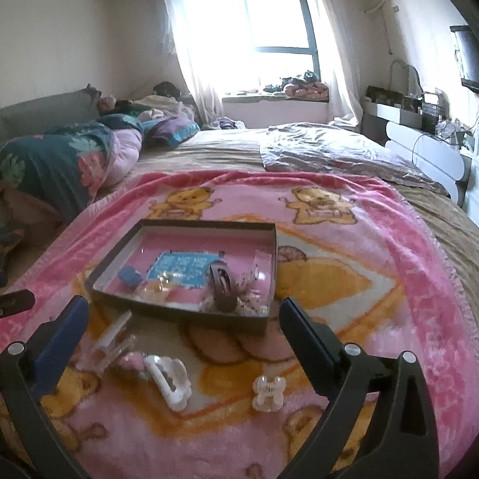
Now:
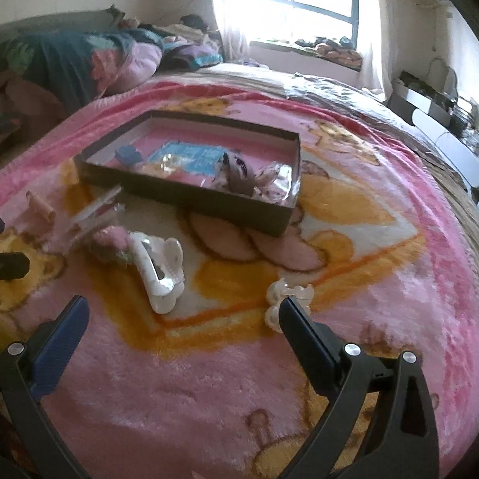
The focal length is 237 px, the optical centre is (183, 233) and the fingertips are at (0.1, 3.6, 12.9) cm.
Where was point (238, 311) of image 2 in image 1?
[232, 402]
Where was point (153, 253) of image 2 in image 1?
[165, 371]
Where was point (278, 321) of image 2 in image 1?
[261, 405]
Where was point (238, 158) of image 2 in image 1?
[222, 268]
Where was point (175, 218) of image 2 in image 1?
[177, 334]
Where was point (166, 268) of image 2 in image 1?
[176, 382]
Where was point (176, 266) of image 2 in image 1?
[183, 379]
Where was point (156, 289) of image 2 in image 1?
[171, 400]
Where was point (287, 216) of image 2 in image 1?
[265, 322]
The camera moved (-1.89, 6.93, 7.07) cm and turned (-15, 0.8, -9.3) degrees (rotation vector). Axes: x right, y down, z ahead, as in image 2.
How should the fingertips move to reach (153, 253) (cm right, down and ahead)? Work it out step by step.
Same point in image 1: (165, 371)
Lens distortion: too large to triangulate
Depth by eye ≈ 19.8 cm
Right of the camera = (x − centre x) × depth / focal length = (153 − 183) × 19.8 / 237 = -2.5 cm
Down from the camera = (y − centre y) × depth / focal length = (253 − 233) × 19.8 / 237 = 1.7 cm
From the fingertips = (right, down, depth) − fingertips = (-2.5, 1.7, 19.8) − (0.1, 3.6, 12.9) = (-2.6, -1.9, 6.9) cm
Between the fingers? no
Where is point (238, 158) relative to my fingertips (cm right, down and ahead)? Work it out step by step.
Same point in image 1: (222, 268)
Lens distortion: too large to triangulate
Depth by eye ≈ 29.2 cm
Right of the camera ≈ 7.2 cm
Down from the camera ≈ -9.9 cm
From the fingertips = (right, down, depth) − fingertips = (7.2, -9.9, 29.2) − (0.1, 3.6, 12.9) = (7.1, -13.5, 16.3) cm
Between the fingers? no
